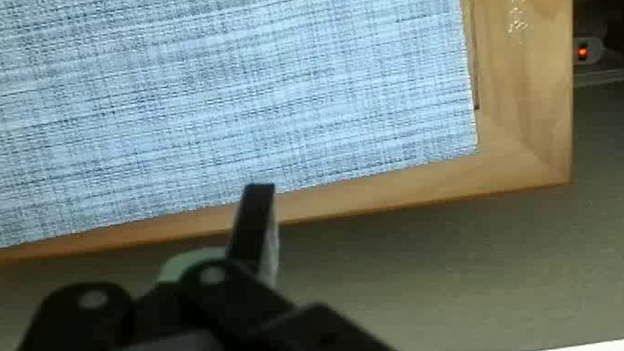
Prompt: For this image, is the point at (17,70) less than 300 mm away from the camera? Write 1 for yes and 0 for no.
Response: 0

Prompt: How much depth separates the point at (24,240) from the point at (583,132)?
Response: 200 mm

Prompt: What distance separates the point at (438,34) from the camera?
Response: 536 mm

